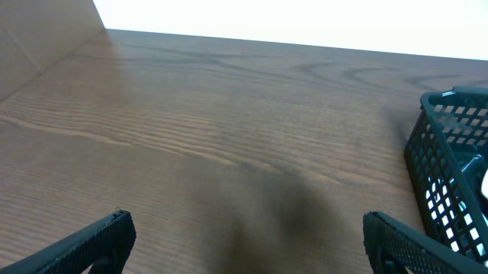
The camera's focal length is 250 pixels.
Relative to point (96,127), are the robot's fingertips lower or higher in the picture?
lower
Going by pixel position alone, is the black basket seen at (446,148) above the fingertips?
yes
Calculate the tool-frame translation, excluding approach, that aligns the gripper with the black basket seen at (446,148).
right 19.4 cm, then down 4.2 cm
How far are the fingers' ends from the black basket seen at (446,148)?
24.2 cm
